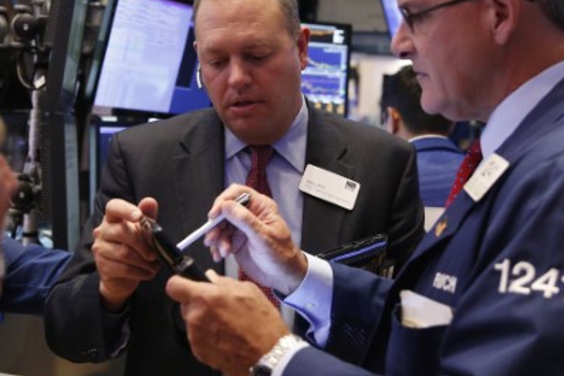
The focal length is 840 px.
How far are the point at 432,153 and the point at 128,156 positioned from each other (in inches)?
71.1

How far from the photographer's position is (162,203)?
6.59 feet

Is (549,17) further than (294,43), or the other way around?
(294,43)

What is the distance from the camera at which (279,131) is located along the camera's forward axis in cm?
207

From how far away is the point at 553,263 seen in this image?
1144mm

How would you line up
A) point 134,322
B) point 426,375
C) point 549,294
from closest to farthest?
point 549,294, point 426,375, point 134,322

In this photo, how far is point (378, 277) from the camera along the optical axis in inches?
72.0

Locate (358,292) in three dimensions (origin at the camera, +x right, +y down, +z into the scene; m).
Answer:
(0.16, 0.22, 1.77)

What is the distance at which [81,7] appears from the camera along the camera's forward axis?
248 cm

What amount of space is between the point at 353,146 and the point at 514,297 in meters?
1.00

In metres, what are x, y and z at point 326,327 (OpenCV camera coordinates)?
(0.09, 0.30, 1.82)

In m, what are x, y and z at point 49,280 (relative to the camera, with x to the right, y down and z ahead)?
(-0.60, 0.24, 2.15)

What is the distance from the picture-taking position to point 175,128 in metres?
2.11

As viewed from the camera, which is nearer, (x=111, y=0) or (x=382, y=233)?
(x=382, y=233)

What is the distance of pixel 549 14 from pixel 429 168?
2112 mm

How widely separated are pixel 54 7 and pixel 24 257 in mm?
694

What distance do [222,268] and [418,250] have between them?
753mm

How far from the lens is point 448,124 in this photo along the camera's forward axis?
12.5 feet

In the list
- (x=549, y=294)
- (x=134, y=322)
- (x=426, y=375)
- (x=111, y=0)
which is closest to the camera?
(x=549, y=294)

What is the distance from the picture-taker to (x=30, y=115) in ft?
8.42

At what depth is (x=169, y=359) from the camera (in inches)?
74.2

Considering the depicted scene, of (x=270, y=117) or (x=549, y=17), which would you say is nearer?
(x=549, y=17)

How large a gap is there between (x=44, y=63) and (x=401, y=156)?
3.49 ft
